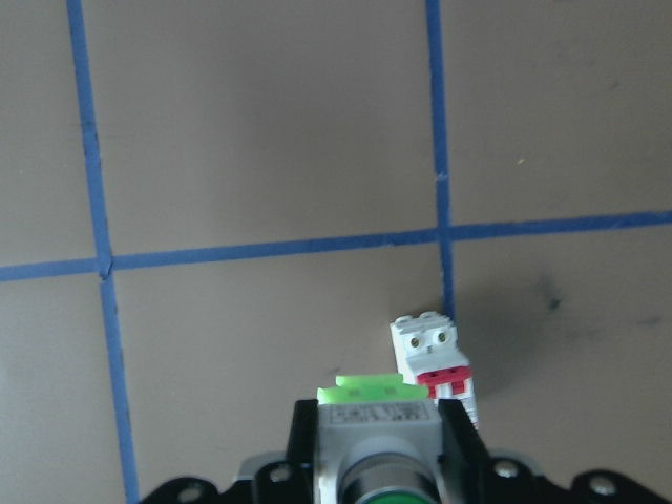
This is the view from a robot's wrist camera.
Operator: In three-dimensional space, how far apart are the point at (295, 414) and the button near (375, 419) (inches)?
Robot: Roughly 1.0 in
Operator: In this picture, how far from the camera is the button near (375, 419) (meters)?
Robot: Roughly 0.133 m
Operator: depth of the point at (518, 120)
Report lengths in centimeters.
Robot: Roughly 34.2 cm
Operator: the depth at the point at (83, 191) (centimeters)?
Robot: Roughly 32.9 cm
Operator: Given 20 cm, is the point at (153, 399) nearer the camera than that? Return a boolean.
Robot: False
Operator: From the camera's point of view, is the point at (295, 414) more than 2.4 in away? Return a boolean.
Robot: True
